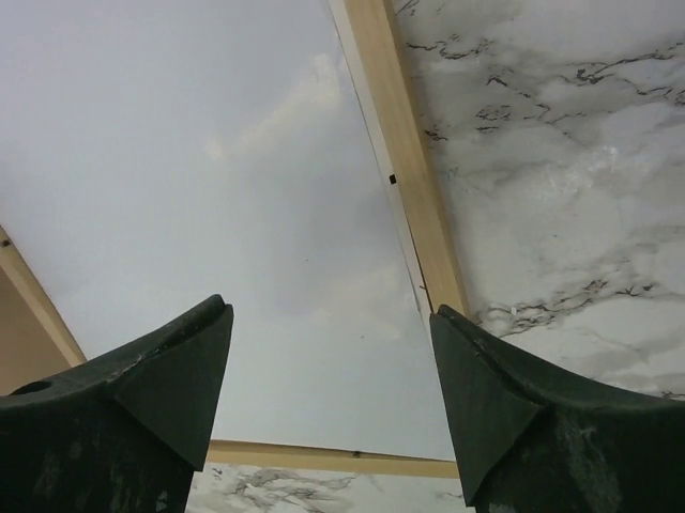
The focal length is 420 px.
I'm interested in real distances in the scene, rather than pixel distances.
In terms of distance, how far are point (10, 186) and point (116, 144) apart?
0.369ft

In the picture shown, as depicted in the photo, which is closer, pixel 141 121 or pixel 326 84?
pixel 326 84

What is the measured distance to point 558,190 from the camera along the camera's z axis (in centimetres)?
18.5

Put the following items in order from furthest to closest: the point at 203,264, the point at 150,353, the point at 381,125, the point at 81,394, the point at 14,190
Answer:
1. the point at 14,190
2. the point at 203,264
3. the point at 381,125
4. the point at 150,353
5. the point at 81,394

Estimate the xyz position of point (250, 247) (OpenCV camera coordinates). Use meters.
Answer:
(-0.057, -0.007, 0.253)

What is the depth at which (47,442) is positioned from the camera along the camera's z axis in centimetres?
6.1

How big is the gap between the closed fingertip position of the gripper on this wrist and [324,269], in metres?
0.10

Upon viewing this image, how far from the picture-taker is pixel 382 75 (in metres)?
0.18

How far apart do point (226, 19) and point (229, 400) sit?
0.872 ft

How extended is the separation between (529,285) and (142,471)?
0.605ft

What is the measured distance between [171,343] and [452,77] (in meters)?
0.15

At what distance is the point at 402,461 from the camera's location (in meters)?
0.30

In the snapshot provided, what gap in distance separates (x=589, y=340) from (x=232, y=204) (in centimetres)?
20.6

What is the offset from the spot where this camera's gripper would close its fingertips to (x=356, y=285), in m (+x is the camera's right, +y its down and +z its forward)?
(0.012, -0.004, 0.093)

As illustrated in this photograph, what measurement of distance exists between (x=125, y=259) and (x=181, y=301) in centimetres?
4.9

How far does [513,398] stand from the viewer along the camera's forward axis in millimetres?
78

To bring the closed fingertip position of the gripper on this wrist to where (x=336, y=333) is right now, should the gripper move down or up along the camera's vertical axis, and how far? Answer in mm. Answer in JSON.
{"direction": "down", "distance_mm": 27}

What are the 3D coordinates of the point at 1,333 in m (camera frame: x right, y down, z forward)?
(-0.328, 0.071, 0.395)

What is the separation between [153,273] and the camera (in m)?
0.29

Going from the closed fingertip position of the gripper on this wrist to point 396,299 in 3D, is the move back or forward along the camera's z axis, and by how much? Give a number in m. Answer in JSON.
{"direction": "forward", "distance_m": 0.089}

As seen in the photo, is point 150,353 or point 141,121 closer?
point 150,353

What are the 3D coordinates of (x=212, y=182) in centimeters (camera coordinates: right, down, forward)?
(-7.6, -4.4, 23.9)

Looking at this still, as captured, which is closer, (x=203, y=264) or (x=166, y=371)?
(x=166, y=371)

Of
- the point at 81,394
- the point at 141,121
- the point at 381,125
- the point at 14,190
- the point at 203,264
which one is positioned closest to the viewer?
the point at 81,394

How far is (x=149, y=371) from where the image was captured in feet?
0.30

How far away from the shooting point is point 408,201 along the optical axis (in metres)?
0.20

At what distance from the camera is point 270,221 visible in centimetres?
24.0
